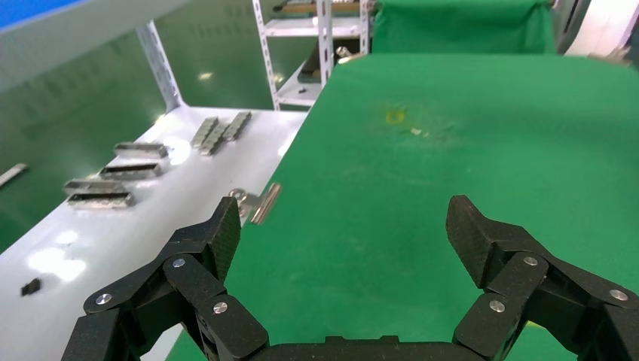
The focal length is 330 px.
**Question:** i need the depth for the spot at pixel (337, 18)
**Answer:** 54.1 inches

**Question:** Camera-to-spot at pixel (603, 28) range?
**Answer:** 57.1 inches

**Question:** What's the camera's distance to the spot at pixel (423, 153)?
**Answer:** 19.6 inches

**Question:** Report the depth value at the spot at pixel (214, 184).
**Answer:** 25.8 inches

